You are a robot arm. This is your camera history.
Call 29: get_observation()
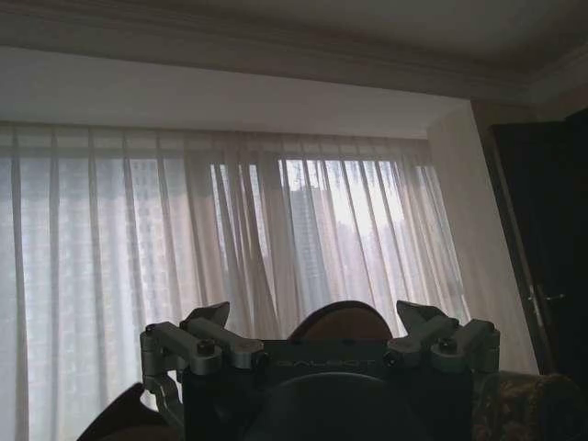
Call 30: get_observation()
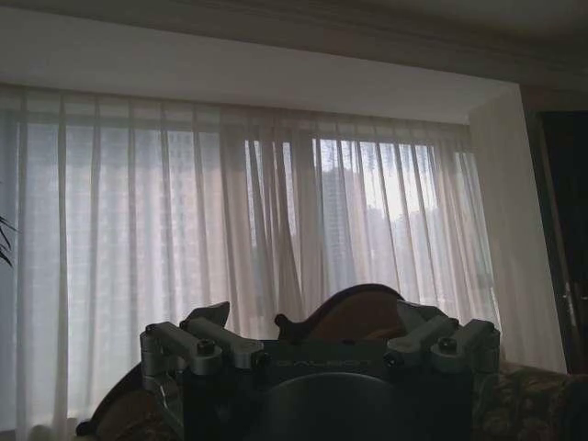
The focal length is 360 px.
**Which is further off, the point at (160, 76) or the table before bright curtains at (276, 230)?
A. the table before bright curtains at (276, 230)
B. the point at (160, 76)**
A.

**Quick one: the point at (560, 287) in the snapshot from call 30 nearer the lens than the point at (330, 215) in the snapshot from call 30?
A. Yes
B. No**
A.

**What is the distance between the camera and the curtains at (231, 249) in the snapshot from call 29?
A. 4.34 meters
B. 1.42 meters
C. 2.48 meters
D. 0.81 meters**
C.

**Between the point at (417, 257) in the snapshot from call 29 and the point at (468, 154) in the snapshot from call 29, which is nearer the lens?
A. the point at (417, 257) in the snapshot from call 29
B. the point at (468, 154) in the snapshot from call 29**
B.

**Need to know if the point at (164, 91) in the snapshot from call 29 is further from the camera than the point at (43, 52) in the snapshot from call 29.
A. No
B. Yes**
B.

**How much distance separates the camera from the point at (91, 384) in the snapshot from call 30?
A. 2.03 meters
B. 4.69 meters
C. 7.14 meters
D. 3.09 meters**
A.

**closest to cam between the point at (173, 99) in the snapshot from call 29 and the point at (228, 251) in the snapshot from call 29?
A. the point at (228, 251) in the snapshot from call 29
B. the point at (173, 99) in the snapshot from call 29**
B.

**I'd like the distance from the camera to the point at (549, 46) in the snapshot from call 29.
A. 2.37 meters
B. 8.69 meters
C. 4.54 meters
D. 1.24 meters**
A.

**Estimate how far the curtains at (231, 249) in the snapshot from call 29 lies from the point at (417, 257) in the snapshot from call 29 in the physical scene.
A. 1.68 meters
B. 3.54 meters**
A.

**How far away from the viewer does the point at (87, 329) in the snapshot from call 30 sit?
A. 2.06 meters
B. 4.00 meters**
A.

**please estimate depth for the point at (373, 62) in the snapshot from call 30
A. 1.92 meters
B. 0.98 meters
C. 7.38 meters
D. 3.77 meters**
A.

